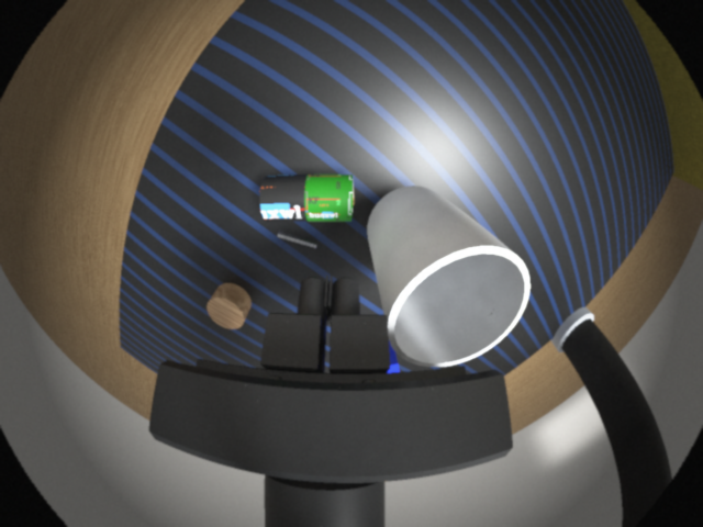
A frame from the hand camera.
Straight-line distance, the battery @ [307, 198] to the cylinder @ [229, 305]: 12.8 centimetres.
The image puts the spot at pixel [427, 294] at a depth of 17.3 centimetres.
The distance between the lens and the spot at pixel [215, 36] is 10.4 centimetres.
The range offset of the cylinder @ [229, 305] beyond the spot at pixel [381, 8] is 9.7 centimetres.
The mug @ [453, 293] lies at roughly 16.1 centimetres from the camera.
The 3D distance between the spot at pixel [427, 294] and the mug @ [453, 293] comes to 2.0 centimetres.
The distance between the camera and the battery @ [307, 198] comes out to 14.6 centimetres.
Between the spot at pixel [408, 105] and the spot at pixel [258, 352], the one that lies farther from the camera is the spot at pixel [258, 352].
